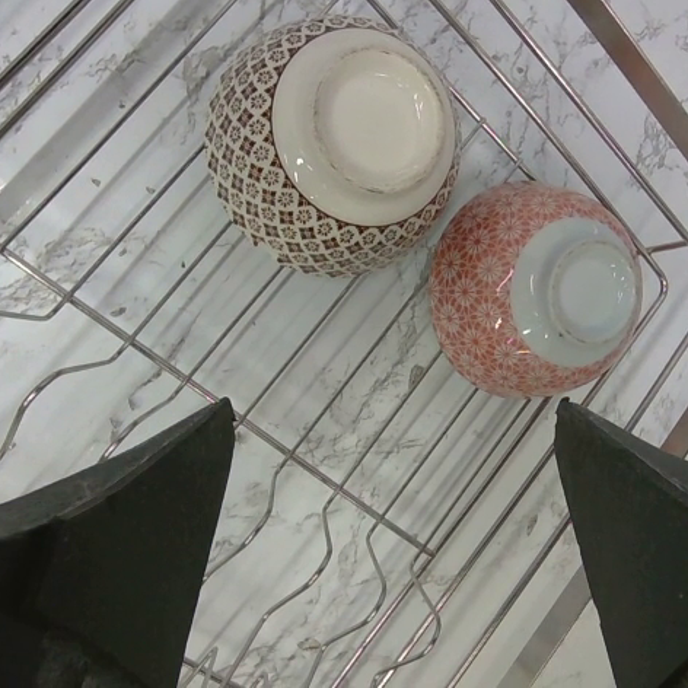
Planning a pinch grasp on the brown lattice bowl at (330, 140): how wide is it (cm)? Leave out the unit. 10.4
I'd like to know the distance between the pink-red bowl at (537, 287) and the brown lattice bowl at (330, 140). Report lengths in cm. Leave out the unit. 11.1
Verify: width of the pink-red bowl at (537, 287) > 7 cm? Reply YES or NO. YES
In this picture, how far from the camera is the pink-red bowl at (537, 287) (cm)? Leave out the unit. 25.6
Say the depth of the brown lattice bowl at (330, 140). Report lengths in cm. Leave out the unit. 20.5
